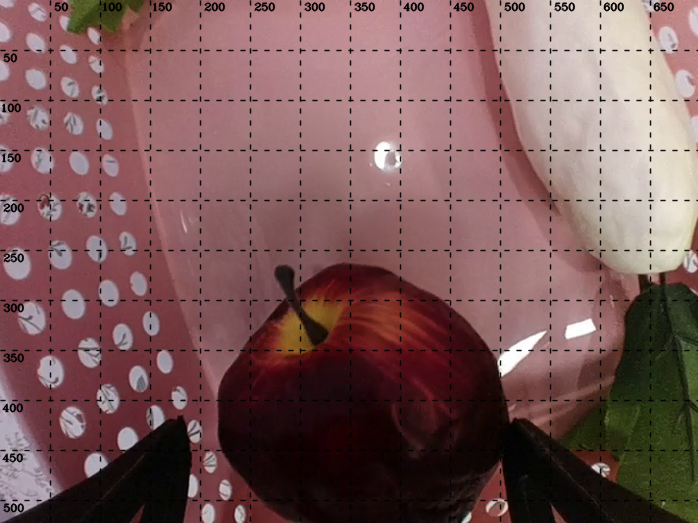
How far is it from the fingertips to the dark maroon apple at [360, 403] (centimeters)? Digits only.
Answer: 3.2
